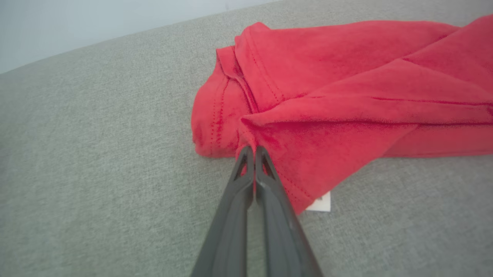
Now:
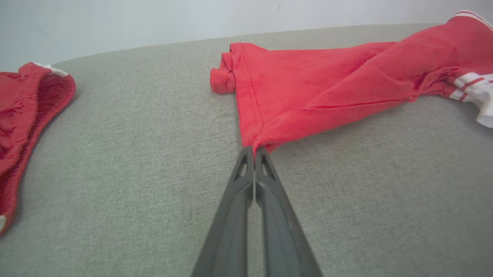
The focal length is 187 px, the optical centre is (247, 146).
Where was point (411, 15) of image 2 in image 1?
out of view
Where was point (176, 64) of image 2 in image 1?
[132, 91]
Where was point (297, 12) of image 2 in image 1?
out of view
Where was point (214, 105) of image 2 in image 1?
[205, 203]
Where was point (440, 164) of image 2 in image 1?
out of view
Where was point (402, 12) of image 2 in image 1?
out of view
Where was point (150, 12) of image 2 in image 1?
out of view
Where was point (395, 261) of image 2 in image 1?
out of view
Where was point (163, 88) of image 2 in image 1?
[111, 156]
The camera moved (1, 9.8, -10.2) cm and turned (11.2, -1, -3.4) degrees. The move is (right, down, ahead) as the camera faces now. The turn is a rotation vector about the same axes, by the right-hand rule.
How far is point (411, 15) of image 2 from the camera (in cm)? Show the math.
Same point in image 1: out of view, so can't triangulate
Depth: about 59.9 cm
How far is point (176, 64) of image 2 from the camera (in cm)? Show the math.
Same point in image 1: (132, 91)
Lens distortion: small
Corrected for the turn = (132, 91) rotated by (-11.2, 1, 3.4) degrees = (143, 123)
Parallax in y = 123 - 64 = 59 px
Pixels from centre = 123 - 146 = -23 px
Depth = (focal length * move down - pixels from centre * move ahead) / parallax = (187 * 9.8 - (-23) * (-10.2)) / 59 = (1832.6 - 234.6) / 59 = 1598 / 59 = 27.1 cm
